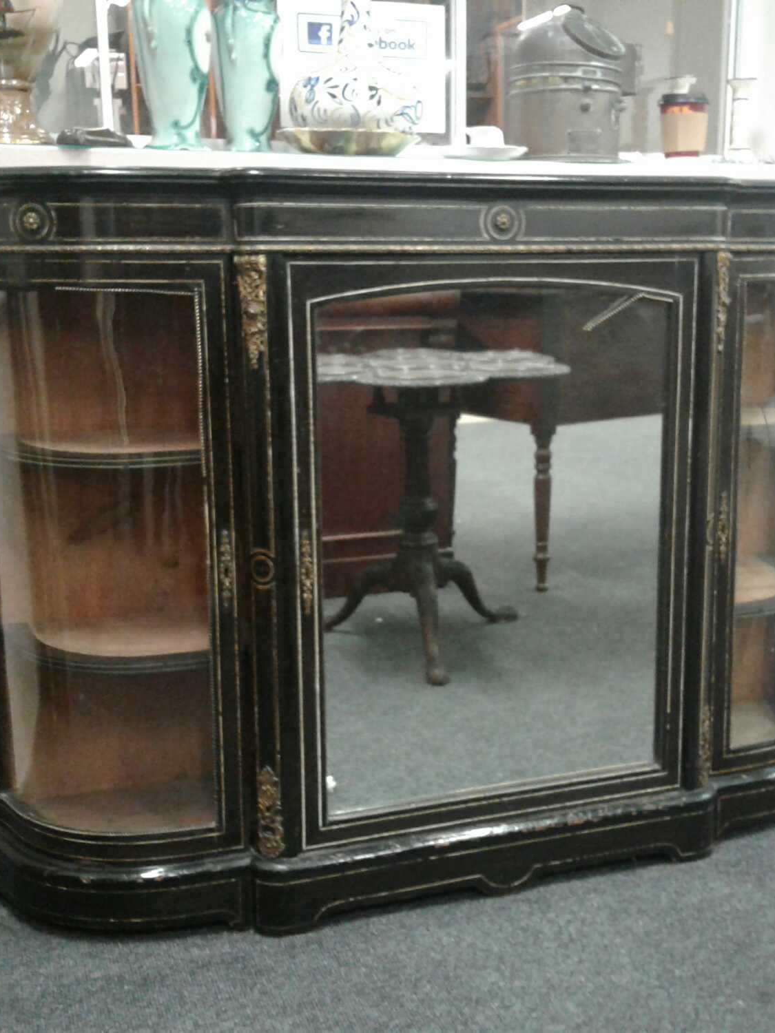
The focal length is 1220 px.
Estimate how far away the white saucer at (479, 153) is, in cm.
194.8
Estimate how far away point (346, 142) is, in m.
1.770
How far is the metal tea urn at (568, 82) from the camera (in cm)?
200.2
